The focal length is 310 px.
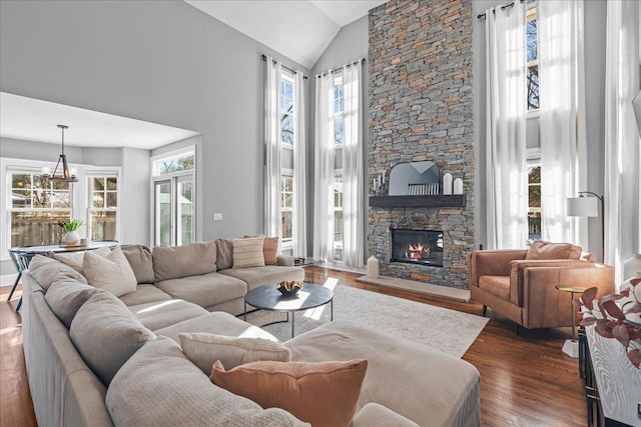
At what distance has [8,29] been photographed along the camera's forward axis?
127 inches

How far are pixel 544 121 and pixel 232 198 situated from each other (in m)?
4.72

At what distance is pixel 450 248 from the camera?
4719 mm

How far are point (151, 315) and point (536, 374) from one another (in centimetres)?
286

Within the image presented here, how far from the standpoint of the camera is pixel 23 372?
235cm

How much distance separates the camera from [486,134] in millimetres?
4480

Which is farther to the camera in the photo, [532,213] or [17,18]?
[532,213]

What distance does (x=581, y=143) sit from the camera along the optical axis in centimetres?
375

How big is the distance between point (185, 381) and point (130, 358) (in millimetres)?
306

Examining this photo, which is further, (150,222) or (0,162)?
(150,222)

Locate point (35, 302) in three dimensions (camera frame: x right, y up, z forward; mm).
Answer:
(-1633, -511, 1779)

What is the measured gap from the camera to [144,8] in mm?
4262

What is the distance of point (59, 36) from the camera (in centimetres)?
356

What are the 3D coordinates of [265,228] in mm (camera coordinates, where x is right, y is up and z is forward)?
(-1028, -283, 5848)

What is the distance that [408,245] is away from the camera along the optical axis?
17.3ft

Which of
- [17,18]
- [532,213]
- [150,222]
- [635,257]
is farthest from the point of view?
[150,222]

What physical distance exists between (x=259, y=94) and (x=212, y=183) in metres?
1.99

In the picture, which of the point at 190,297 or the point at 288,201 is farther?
the point at 288,201

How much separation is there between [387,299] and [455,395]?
115 inches

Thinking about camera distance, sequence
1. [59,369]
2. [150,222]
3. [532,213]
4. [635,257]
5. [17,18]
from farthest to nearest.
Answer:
[150,222]
[532,213]
[17,18]
[635,257]
[59,369]

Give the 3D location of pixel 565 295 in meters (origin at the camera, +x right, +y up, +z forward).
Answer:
(2.22, -0.75, 2.82)

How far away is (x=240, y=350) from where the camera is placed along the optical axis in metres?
1.01

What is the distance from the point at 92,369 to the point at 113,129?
4.58 m
